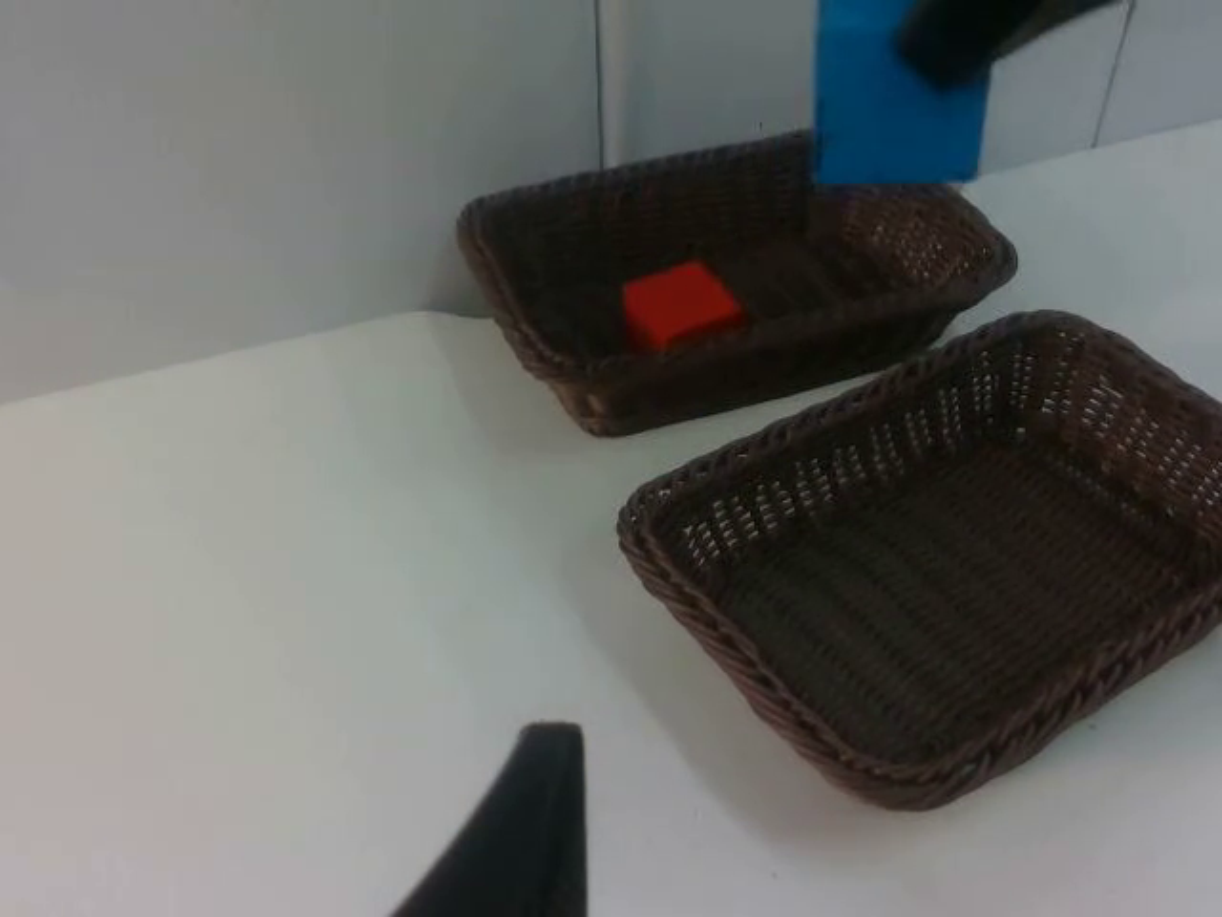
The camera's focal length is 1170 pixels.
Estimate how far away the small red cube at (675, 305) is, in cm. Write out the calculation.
Actual size ~ 5.6 cm
Edges: (627, 321), (726, 290)
Apparent size = sqrt((726 - 627)**2 + (321 - 290)**2) = 104 px
Depth = focal length * actual size / apparent size = 1170 * 5.6 / 104 = 63.0 cm
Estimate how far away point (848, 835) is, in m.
0.472
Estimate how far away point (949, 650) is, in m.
0.524
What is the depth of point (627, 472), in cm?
63.2
